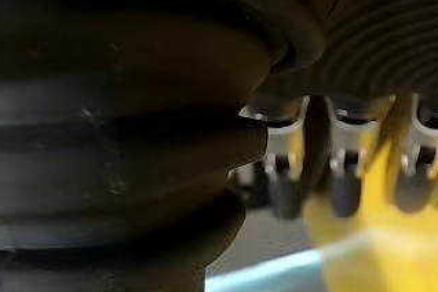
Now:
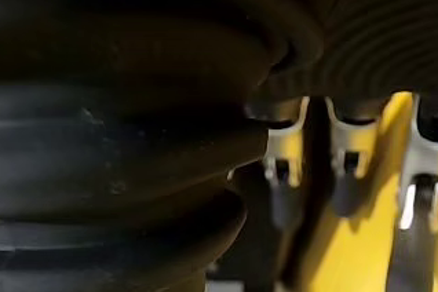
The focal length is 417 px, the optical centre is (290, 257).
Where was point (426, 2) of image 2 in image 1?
on the gripper
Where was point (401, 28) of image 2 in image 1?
on the gripper
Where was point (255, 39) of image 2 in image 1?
on the gripper
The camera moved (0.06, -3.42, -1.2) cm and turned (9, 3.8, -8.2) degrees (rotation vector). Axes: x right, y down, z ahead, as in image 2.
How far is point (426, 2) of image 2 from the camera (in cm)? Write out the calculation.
In image 1: it moves with the camera, so can't triangulate
Estimated depth ≈ 6.6 cm
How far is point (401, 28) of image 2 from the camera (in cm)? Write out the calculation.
In image 1: it moves with the camera, so can't triangulate
Estimated depth ≈ 7.3 cm
